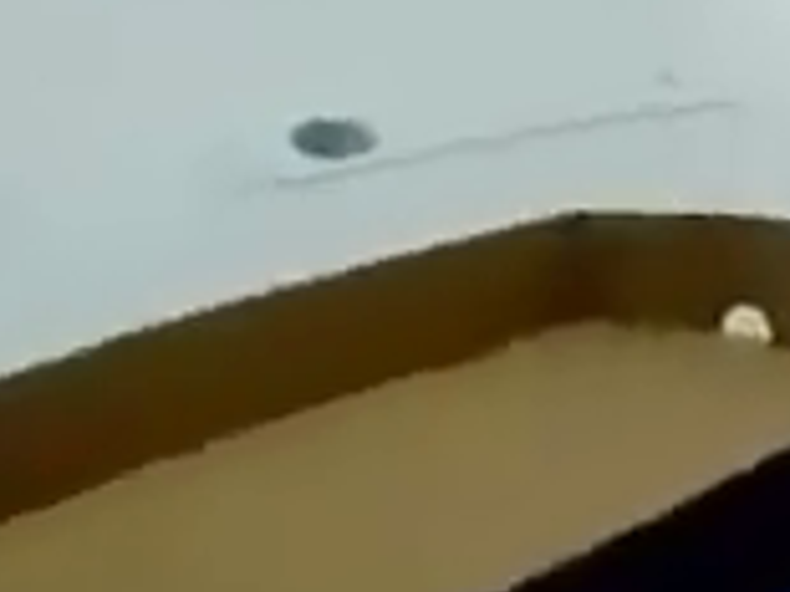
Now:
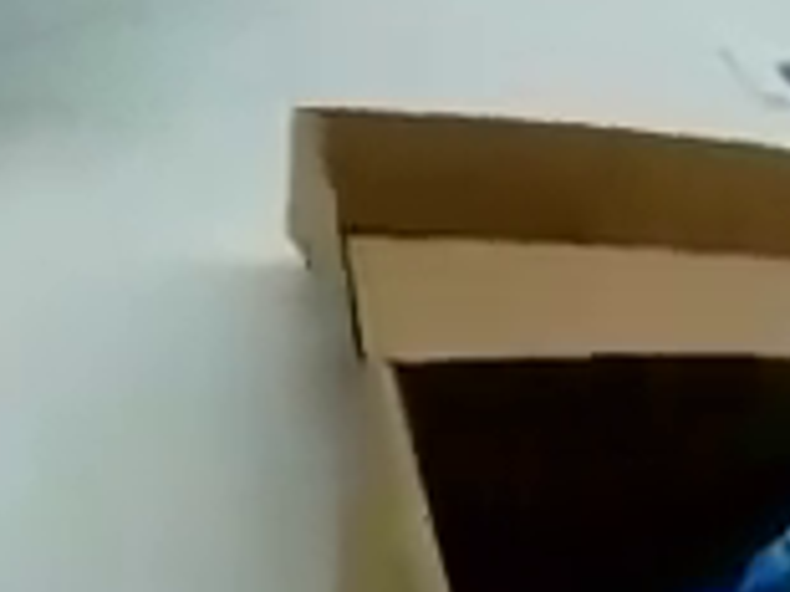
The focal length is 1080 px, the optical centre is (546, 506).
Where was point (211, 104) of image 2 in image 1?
out of view
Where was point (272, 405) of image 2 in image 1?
out of view
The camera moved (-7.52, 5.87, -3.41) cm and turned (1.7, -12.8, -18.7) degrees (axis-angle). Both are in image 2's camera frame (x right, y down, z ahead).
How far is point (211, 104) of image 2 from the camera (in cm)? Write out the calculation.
Match in image 1: out of view, so can't triangulate
Estimated depth ≈ 39.8 cm
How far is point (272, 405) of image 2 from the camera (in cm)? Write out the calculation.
Match in image 1: out of view, so can't triangulate
Estimated depth ≈ 29.8 cm
